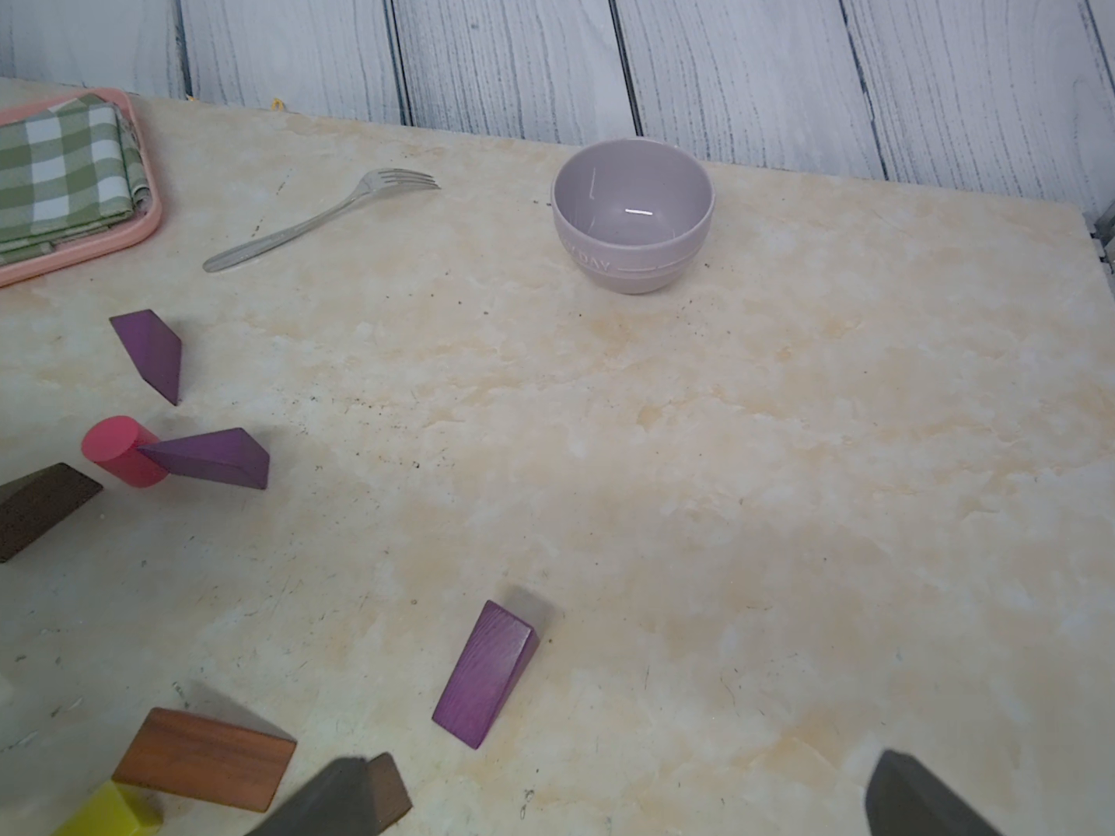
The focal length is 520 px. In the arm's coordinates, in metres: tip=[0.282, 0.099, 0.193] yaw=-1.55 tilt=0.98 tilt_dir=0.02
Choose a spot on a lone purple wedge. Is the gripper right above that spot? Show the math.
Lone purple wedge: at (489, 672)
Where the gripper would land: (626, 782)
Error right in the picture ~ -0.070 m
Error up in the picture ~ 0.044 m
Picture right, in the arm's axes = (cos(yaw), sin(yaw)) = (cos(-1.55), sin(-1.55)) = (0.021, -1.000)
Picture up, in the arm's axes = (-sin(yaw), cos(yaw)) = (1.000, 0.021)
Move = error right * picture right + error up * picture up = -0.070 * (0.021, -1.000) + 0.044 * (1.000, 0.021) = (0.043, 0.071) m
Goal = tip + move = (0.282, 0.099) + (0.043, 0.071) = (0.325, 0.170) m
Length of the move = sqrt(0.043**2 + 0.071**2) = 0.083 m
Lined up (within 0.02 m)? 0.083 >= 0.02, so no
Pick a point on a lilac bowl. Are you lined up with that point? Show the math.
Lilac bowl: at (632, 218)
Where the gripper would land: (626, 782)
Error right in the picture ~ 0.000 m
Error up in the picture ~ 0.355 m
Picture right, in the arm's axes = (cos(yaw), sin(yaw)) = (cos(-1.55), sin(-1.55)) = (0.021, -1.000)
Picture up, in the arm's axes = (-sin(yaw), cos(yaw)) = (1.000, 0.021)
Move = error right * picture right + error up * picture up = 0.000 * (0.021, -1.000) + 0.355 * (1.000, 0.021) = (0.355, 0.007) m
Goal = tip + move = (0.282, 0.099) + (0.355, 0.007) = (0.637, 0.106) m
Length of the move = sqrt(0.355**2 + 0.007**2) = 0.355 m
Lined up (within 0.02 m)? 0.355 >= 0.02, so no
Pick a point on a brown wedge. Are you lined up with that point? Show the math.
Brown wedge: at (10, 512)
Where the gripper would land: (626, 782)
Error right in the picture ~ -0.340 m
Error up in the picture ~ 0.117 m
Picture right, in the arm's axes = (cos(yaw), sin(yaw)) = (cos(-1.55), sin(-1.55)) = (0.021, -1.000)
Picture up, in the arm's axes = (-sin(yaw), cos(yaw)) = (1.000, 0.021)
Move = error right * picture right + error up * picture up = -0.340 * (0.021, -1.000) + 0.117 * (1.000, 0.021) = (0.110, 0.342) m
Goal = tip + move = (0.282, 0.099) + (0.110, 0.342) = (0.392, 0.441) m
Length of the move = sqrt(0.110**2 + 0.342**2) = 0.359 m
Lined up (within 0.02 m)? 0.359 >= 0.02, so no
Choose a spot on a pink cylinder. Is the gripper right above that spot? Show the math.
Pink cylinder: at (120, 450)
Where the gripper would land: (626, 782)
Error right in the picture ~ -0.292 m
Error up in the picture ~ 0.151 m
Picture right, in the arm's axes = (cos(yaw), sin(yaw)) = (cos(-1.55), sin(-1.55)) = (0.021, -1.000)
Picture up, in the arm's axes = (-sin(yaw), cos(yaw)) = (1.000, 0.021)
Move = error right * picture right + error up * picture up = -0.292 * (0.021, -1.000) + 0.151 * (1.000, 0.021) = (0.145, 0.295) m
Goal = tip + move = (0.282, 0.099) + (0.145, 0.295) = (0.427, 0.394) m
Length of the move = sqrt(0.145**2 + 0.295**2) = 0.329 m
Lined up (within 0.02 m)? 0.329 >= 0.02, so no
